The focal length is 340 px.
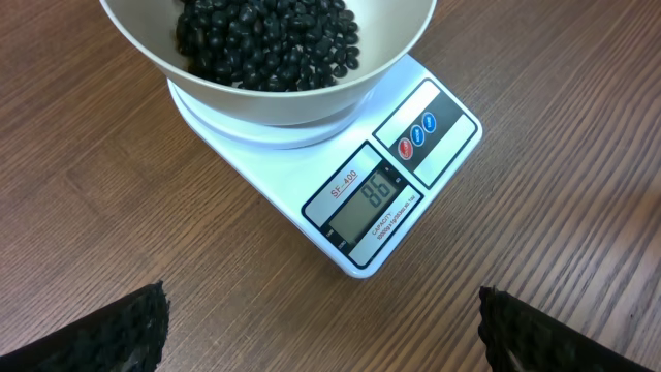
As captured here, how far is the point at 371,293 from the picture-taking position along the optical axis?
0.226 meters

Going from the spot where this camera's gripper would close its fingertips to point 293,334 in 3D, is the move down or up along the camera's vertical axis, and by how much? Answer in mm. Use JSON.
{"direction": "down", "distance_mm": 60}

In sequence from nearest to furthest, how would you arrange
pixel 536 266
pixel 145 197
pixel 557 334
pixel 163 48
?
pixel 557 334
pixel 163 48
pixel 145 197
pixel 536 266

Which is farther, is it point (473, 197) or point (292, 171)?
point (473, 197)

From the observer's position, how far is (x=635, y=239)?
0.865 ft

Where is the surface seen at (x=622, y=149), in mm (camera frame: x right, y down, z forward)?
(250, -32, 285)

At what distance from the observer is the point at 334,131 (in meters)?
0.219

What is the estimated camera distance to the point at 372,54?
0.715 feet

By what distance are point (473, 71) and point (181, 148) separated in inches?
9.63

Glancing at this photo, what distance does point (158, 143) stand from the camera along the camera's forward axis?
0.771 feet

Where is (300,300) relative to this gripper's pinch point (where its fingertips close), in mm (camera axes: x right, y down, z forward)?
(-20, 40, 124)

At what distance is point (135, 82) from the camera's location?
245 mm

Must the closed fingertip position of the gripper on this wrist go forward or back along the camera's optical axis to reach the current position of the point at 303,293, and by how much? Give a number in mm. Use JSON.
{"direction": "forward", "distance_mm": 125}

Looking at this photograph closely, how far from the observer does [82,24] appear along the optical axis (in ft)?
0.828

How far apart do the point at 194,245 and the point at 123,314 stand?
0.150 metres

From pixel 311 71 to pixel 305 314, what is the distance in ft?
0.506

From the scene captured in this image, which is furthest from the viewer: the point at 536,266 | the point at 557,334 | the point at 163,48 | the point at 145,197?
the point at 536,266

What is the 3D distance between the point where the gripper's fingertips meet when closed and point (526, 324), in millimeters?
50

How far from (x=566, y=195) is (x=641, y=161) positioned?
0.086 m

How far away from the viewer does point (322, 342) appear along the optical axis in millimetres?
214

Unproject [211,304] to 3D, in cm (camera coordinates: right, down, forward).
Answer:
(-7.6, 7.4, 21.1)

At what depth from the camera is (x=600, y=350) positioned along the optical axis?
2.45 inches

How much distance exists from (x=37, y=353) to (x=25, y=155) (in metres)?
0.230

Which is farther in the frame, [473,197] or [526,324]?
[473,197]

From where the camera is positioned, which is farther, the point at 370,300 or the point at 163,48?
the point at 370,300

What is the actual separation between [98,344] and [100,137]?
20.9cm

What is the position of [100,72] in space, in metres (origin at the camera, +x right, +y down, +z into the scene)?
(-0.170, -0.084, 0.244)
